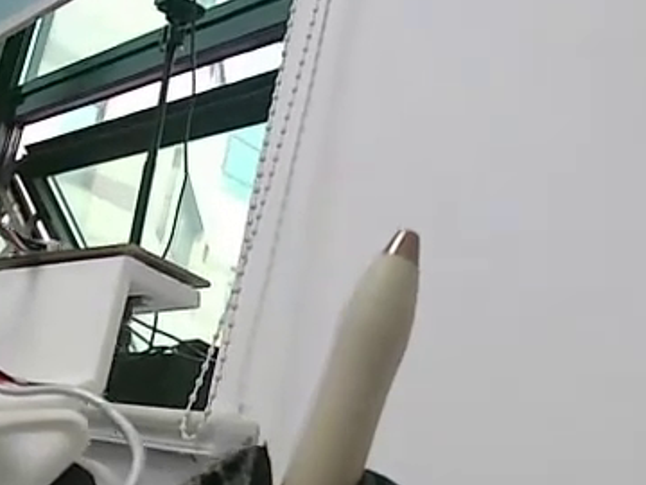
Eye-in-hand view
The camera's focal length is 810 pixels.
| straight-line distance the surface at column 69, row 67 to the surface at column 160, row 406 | 87 centimetres |
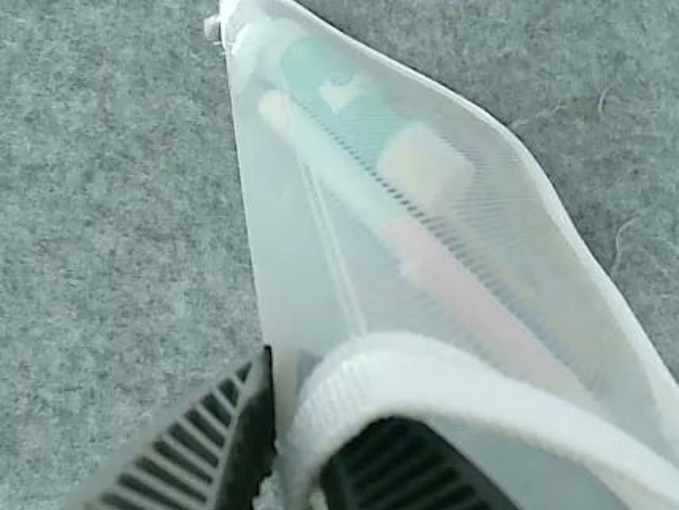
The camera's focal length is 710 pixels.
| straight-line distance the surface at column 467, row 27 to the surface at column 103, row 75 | 14 centimetres |
